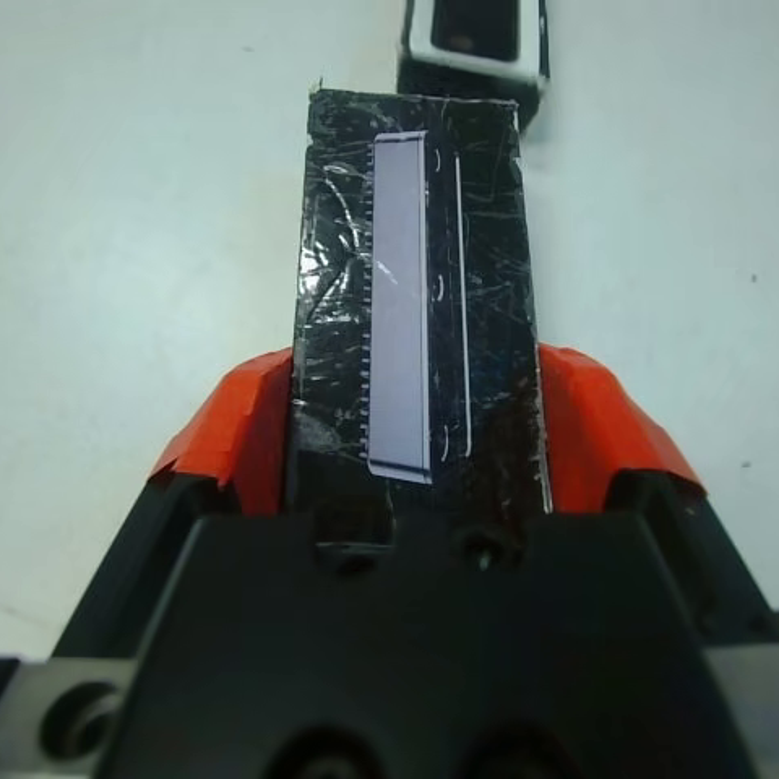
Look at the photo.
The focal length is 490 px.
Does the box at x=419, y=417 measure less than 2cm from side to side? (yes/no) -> no
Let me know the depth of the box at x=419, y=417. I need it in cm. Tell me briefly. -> Depth: 10.8cm.
